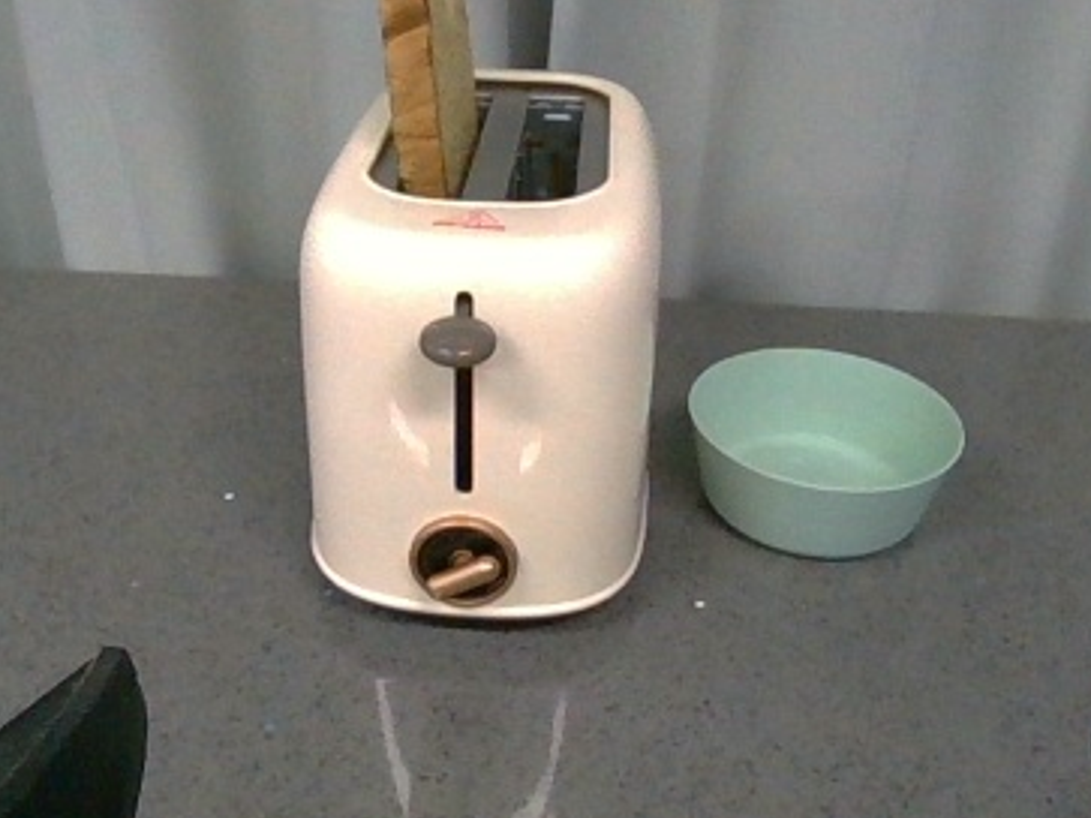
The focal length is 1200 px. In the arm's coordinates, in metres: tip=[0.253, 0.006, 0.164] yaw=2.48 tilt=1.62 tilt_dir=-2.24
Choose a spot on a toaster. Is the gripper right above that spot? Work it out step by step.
Toaster: at (482, 326)
Going straight down, the gripper lands: below the image
Offset right in the image ≈ -0.011 m
Offset up in the image ≈ 0.278 m
Image right, in the arm's axes = (cos(yaw), sin(yaw)) = (cos(2.48), sin(2.48)) = (-0.789, 0.614)
Image up, in the arm's axes = (-sin(yaw), cos(yaw)) = (-0.614, -0.789)
Move = offset right × image right + offset up × image up = -0.011 × (-0.789, 0.614) + 0.278 × (-0.614, -0.789) = (-0.162, -0.226) m
Goal = tip + move = (0.253, 0.006) + (-0.162, -0.226) = (0.091, -0.220) m
Length of the move = √((-0.162)² + (-0.226)²) = 0.278 m
Lined up (within 0.02 m)? 0.278 ≥ 0.02, so no
